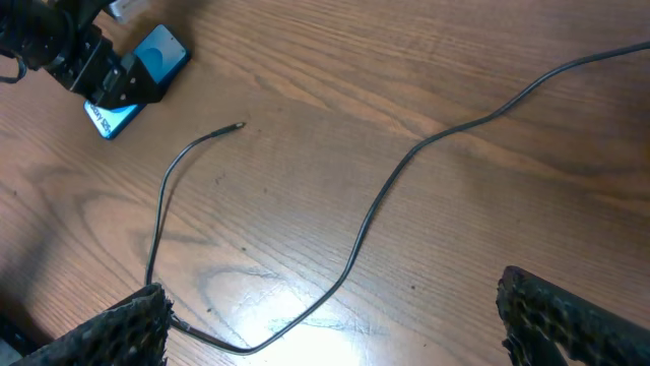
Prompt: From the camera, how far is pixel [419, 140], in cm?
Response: 32.0cm

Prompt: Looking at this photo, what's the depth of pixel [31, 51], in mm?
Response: 298mm

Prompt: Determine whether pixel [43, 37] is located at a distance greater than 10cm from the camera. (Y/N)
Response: Y

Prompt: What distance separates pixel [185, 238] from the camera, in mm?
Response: 368mm

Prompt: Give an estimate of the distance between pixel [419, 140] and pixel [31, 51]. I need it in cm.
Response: 36.9cm

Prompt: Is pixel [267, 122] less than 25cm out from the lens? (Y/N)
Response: N

